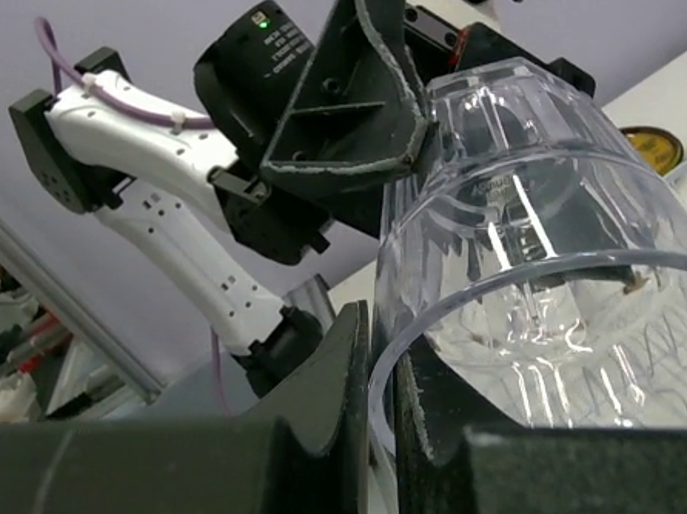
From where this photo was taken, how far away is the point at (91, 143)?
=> 477 mm
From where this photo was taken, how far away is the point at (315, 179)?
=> 182 mm
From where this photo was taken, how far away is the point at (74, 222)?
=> 836 mm
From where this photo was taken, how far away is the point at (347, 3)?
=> 196 mm
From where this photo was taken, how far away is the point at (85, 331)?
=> 877 mm
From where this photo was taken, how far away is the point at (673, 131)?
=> 750 mm
